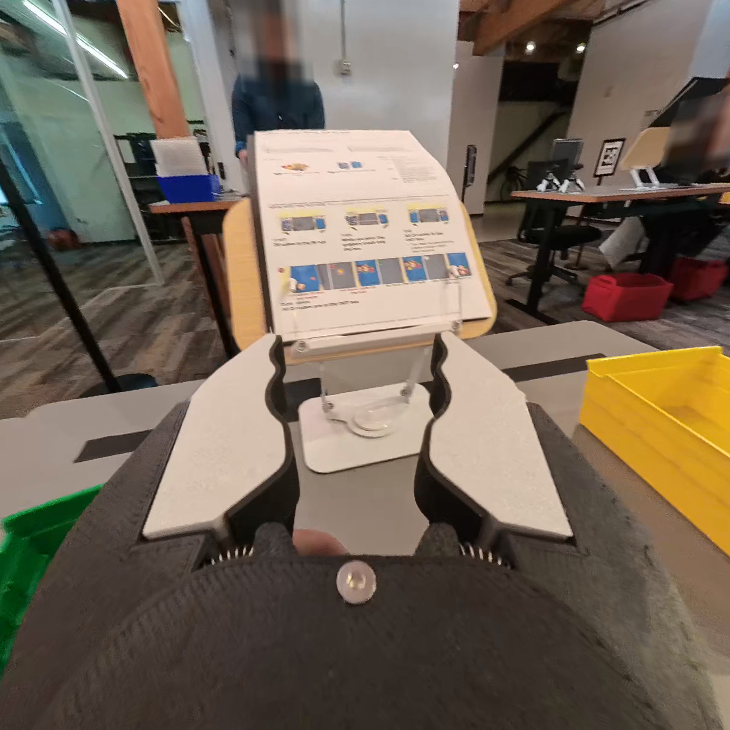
If I'm looking through this camera, how far away is the empty yellow box near (658, 428)?
A: 21.1 centimeters
B: 36.6 centimeters
C: 12.1 centimeters
D: 63.7 centimeters
B
What's the camera's distance to the document stand near (351, 343)?
A: 37.0 centimeters
B: 68.5 centimeters
A
Give me the depth of the surface at (570, 319).
A: 67.2 centimeters
B: 473.7 centimeters
C: 128.8 centimeters
D: 247.0 centimeters
D
How far is the surface at (296, 293) from where the picture was taken?
A: 76.2 centimeters
B: 39.5 centimeters
B
Distance of the surface at (177, 107) from the lens?
A: 46.1 centimeters
B: 122.1 centimeters
C: 75.0 centimeters
D: 198.6 centimeters
D
Compute the depth of the surface at (39, 414) in camera coordinates.
A: 119.0 centimeters
B: 26.5 centimeters
C: 56.2 centimeters
C
How far is the surface at (81, 457) from where the picture was taken?
A: 22.8 centimeters
B: 46.8 centimeters
C: 32.7 centimeters
B
